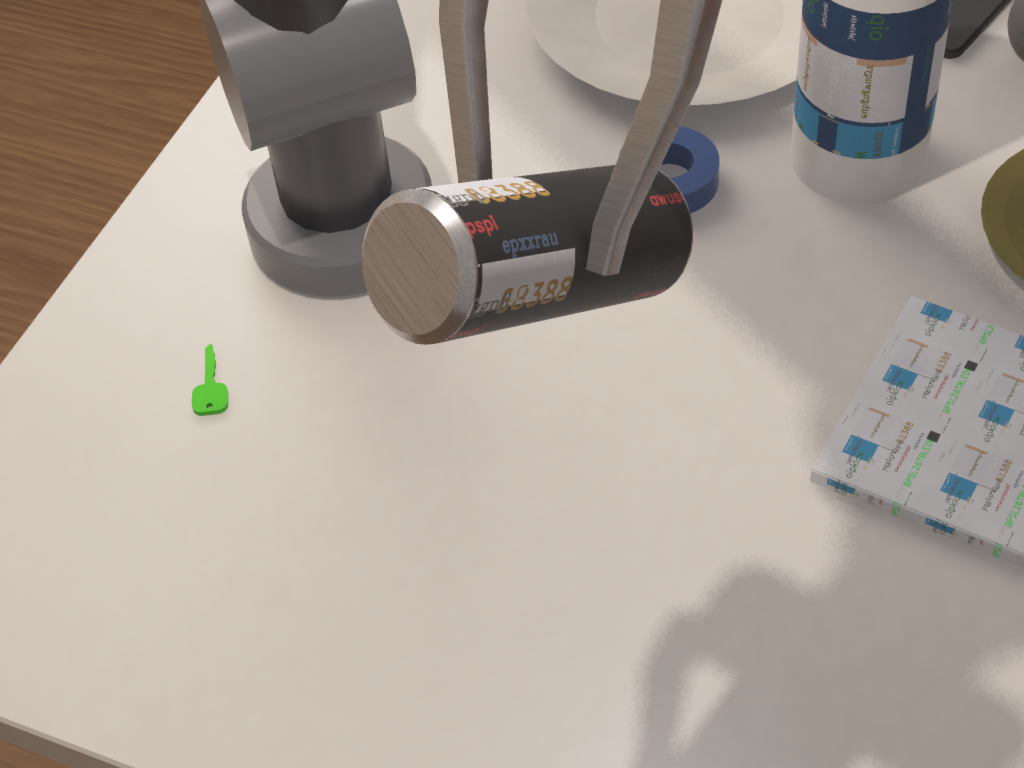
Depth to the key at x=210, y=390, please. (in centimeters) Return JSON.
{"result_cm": 107.4}
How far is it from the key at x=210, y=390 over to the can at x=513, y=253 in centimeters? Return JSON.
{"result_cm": 50.9}
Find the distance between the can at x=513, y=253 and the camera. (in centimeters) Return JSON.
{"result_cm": 60.2}
